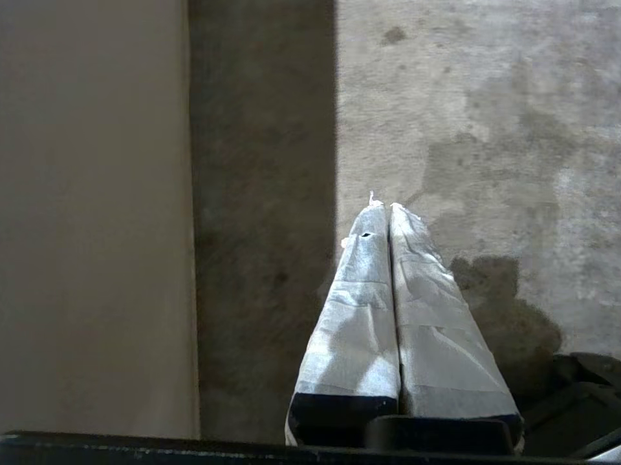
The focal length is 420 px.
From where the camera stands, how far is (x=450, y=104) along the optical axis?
1.646ft

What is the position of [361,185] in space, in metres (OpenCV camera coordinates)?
(0.065, -0.059, 0.524)

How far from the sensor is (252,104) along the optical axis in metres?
0.523

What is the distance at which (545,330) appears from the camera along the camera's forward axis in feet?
1.716

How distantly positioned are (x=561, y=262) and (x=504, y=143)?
0.171m

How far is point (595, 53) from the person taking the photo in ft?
1.567

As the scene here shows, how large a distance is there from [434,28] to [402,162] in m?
0.163

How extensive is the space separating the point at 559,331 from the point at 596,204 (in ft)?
0.564

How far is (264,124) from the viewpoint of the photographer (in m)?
0.525

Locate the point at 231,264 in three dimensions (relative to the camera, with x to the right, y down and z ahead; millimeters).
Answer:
(-100, 42, 550)

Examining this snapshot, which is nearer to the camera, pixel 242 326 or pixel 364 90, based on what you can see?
pixel 364 90

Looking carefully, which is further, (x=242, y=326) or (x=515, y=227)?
(x=242, y=326)

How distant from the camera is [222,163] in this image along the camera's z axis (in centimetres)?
53.5

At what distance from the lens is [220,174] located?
53.7cm

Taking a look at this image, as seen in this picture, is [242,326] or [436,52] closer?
[436,52]

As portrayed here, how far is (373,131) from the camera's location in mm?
514

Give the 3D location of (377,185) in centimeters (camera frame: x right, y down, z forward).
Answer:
(8.5, -5.9, 52.2)

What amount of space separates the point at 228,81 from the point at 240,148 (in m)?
0.082

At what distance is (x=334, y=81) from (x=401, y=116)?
0.093 metres

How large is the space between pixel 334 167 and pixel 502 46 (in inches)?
9.87

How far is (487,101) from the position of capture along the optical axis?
1.631 ft
